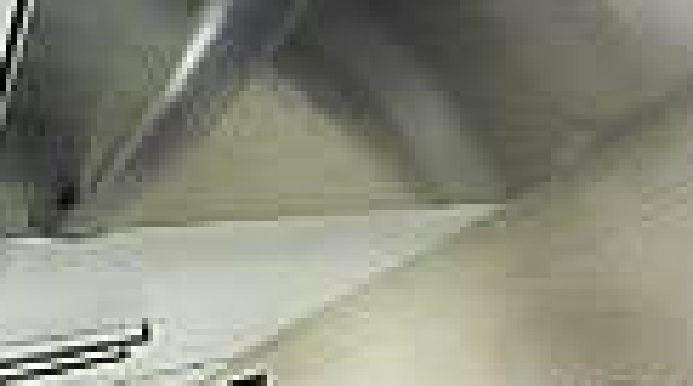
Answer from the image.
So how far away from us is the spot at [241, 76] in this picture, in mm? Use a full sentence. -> The estimated depth of the spot at [241, 76] from the camera is 214 millimetres.
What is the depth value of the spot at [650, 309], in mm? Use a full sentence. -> In camera coordinates, the spot at [650, 309] has a depth of 776 millimetres.
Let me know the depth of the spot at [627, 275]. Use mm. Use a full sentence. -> The camera sees the spot at [627, 275] at a depth of 796 millimetres.
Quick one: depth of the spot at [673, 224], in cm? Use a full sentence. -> The distance from the camera to the spot at [673, 224] is 75.3 centimetres.
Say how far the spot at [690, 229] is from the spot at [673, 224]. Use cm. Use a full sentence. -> In the real scene, the spot at [690, 229] and the spot at [673, 224] are separated by 2.2 centimetres, point to point.
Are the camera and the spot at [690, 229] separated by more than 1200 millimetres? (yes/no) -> No.
